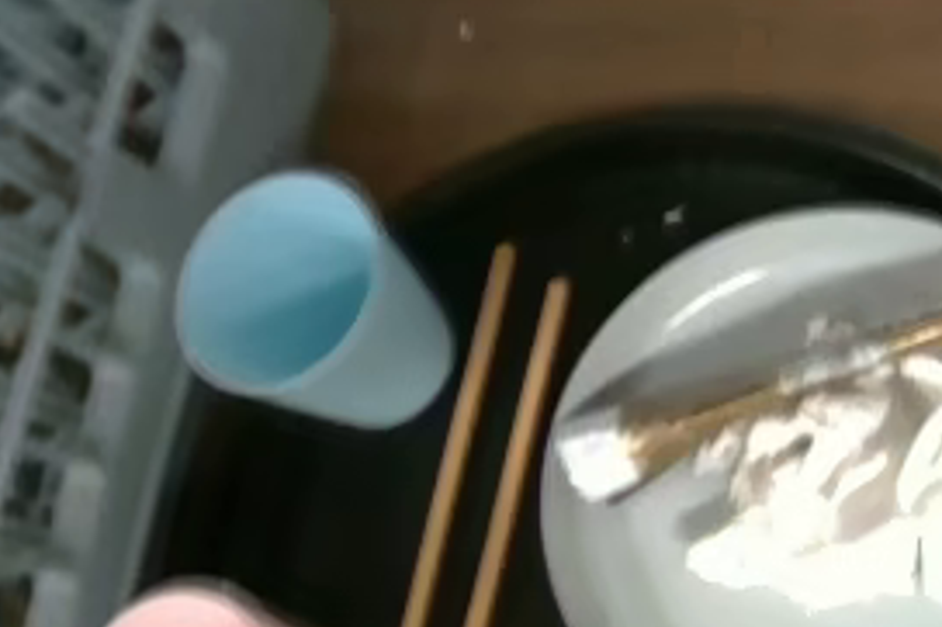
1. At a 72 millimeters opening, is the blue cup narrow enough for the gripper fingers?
No
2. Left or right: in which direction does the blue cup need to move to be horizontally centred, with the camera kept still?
Right
